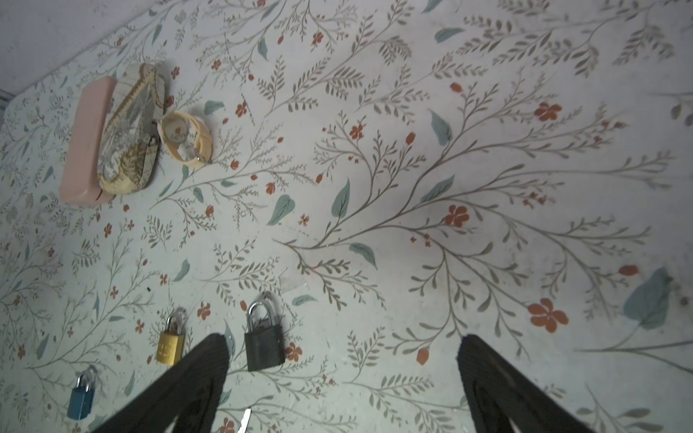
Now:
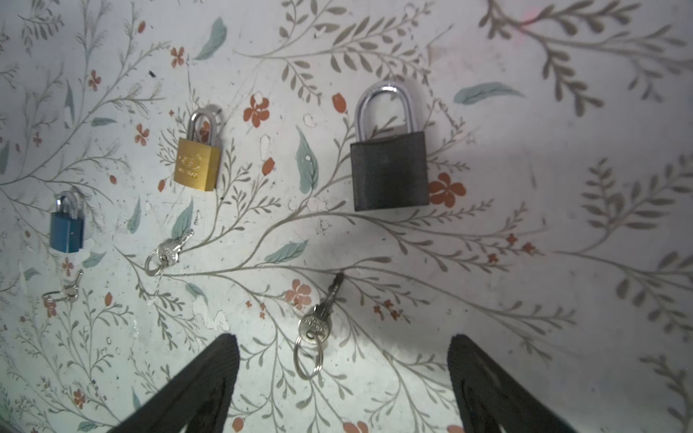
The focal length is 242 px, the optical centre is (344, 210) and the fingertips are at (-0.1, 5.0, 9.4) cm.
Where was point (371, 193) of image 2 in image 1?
[254, 362]
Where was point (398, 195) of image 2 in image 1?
[265, 362]
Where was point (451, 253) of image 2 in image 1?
[300, 389]
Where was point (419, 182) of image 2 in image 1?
[274, 353]
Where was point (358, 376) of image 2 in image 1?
out of view
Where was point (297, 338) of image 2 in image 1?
out of view
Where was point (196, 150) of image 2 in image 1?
[169, 340]
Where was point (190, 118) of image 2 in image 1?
[168, 316]
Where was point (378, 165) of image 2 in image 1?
[255, 346]
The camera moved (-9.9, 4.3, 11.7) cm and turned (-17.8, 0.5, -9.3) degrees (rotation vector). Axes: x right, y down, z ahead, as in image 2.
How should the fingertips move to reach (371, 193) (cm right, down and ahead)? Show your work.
In image 1: (254, 362)
Lens distortion: small
Without the rotation = (254, 362) rotated by (17.8, -0.5, 9.3) degrees = (247, 258)
Shift in x = 247 - 371 = -124 px
Pixels from centre = 247 - 344 = -97 px
Depth = (focal length · move right - pixels from centre · move ahead) / shift = (242 · (-9.9) - (-97) · 11.7) / (-124) = (-2395.8 - (-1134.9)) / (-124) = -1260.9 / (-124) = 10.2 cm
Right of the camera = (x - centre x) · depth / focal length = (371 - 344) · 10.2 / 242 = 1.1 cm
Down from the camera = (y - centre y) · depth / focal length = (193 - 210) · 10.2 / 242 = -0.7 cm
Offset = (right, down, depth) - fingertips = (1.1, -0.7, 10.2) - (-0.1, 5.0, 9.4) = (1.2, -5.7, 0.8) cm
Would the fingertips close on that exact spot? no
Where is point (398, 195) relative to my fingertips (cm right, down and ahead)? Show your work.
In image 1: (265, 362)
Lens distortion: small
Without the rotation = (265, 362) rotated by (17.8, -0.5, 9.3) degrees = (257, 260)
Shift in x = 257 - 398 = -141 px
Pixels from centre = 257 - 344 = -87 px
Depth = (focal length · move right - pixels from centre · move ahead) / shift = (242 · (-9.9) - (-87) · 11.7) / (-141) = (-2395.8 - (-1017.9)) / (-141) = -1377.9 / (-141) = 9.8 cm
Right of the camera = (x - centre x) · depth / focal length = (398 - 344) · 9.8 / 242 = 2.2 cm
Down from the camera = (y - centre y) · depth / focal length = (195 - 210) · 9.8 / 242 = -0.6 cm
Offset = (right, down, depth) - fingertips = (2.2, -0.6, 9.8) - (-0.1, 5.0, 9.4) = (2.3, -5.6, 0.4) cm
Would the fingertips close on that exact spot? no
